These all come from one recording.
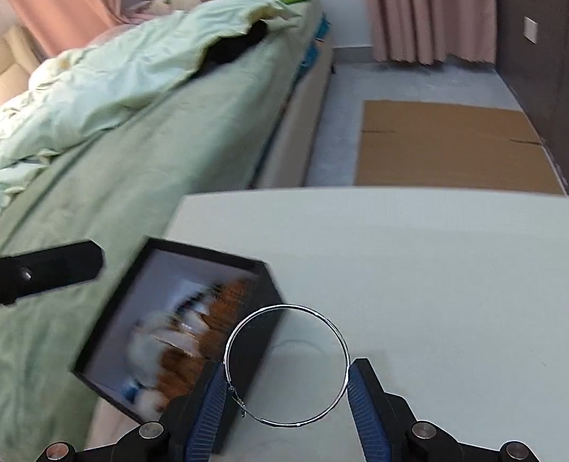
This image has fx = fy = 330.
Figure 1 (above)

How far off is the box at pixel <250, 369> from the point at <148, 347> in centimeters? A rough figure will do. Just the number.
7
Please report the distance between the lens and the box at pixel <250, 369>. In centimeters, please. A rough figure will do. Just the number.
20
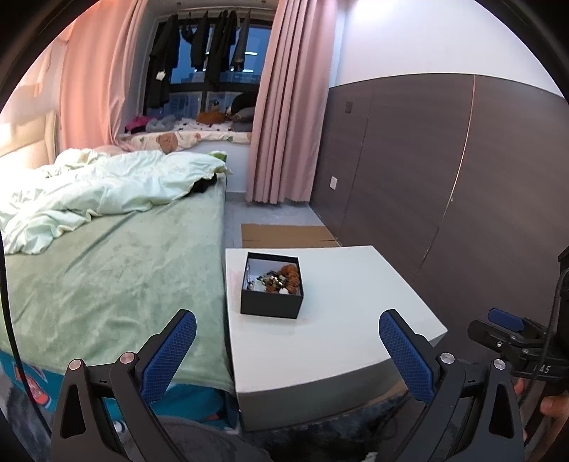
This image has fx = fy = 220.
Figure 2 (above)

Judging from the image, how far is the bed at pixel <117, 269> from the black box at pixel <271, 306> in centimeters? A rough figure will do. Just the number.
36
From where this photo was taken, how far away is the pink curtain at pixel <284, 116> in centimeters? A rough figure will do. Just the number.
152
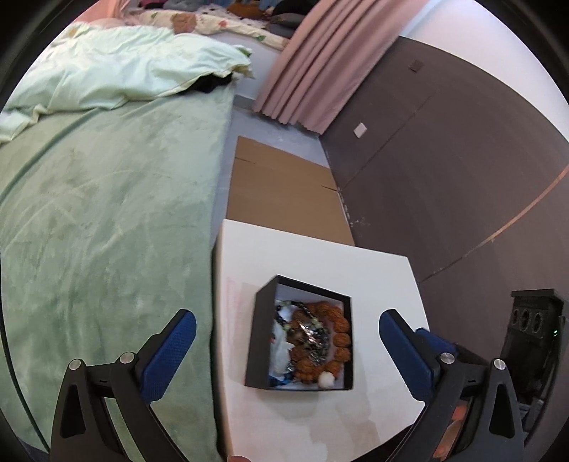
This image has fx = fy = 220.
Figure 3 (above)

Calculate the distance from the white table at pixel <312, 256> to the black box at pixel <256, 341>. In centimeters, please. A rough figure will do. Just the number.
17
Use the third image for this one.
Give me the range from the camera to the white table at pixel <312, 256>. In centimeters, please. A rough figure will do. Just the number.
34
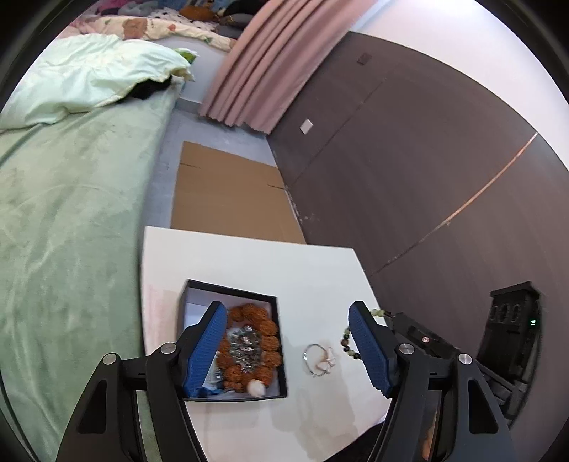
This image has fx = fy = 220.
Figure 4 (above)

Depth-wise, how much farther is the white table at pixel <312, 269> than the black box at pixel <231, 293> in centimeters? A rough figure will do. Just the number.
17
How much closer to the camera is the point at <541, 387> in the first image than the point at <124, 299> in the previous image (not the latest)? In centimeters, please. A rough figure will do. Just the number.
4
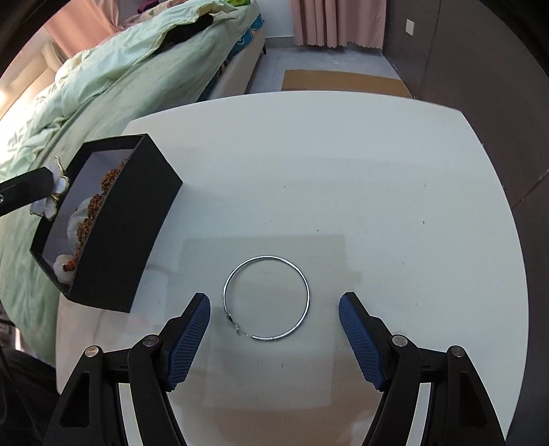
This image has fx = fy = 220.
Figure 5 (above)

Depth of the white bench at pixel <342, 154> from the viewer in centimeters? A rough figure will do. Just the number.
16
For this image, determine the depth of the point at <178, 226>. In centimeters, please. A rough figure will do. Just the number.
15
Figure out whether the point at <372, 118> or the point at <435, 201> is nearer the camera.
point at <435, 201>
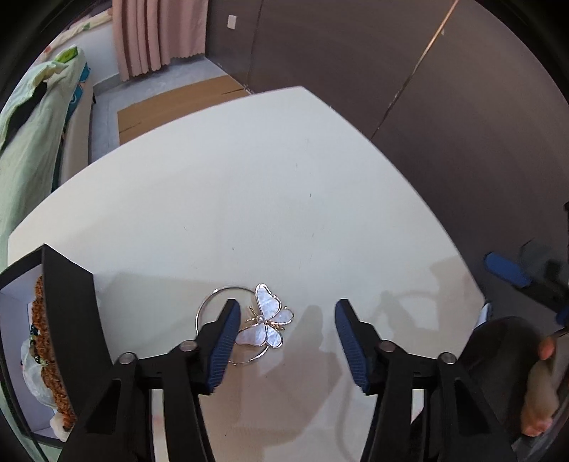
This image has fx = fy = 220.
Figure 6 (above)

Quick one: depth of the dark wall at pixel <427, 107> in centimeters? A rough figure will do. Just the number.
36
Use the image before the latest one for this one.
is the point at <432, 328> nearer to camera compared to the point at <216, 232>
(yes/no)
Yes
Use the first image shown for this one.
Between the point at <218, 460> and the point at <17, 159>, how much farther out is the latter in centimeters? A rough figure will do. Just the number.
47
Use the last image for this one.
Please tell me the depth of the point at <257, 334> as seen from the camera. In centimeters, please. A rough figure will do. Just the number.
13
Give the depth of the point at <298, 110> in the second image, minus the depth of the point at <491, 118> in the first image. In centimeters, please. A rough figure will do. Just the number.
52
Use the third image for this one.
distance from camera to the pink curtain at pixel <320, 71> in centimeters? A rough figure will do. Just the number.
109
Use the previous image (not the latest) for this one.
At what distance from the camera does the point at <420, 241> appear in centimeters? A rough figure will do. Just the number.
12
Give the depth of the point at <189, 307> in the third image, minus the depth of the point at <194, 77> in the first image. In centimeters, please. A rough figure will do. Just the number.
-43
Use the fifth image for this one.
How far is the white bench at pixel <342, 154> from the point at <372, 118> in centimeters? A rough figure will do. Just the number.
6
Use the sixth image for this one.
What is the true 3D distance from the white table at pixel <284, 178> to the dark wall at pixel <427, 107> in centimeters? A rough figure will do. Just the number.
47
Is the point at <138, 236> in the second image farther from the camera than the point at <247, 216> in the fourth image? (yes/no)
No
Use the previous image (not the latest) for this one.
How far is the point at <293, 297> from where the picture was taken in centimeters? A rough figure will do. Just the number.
12
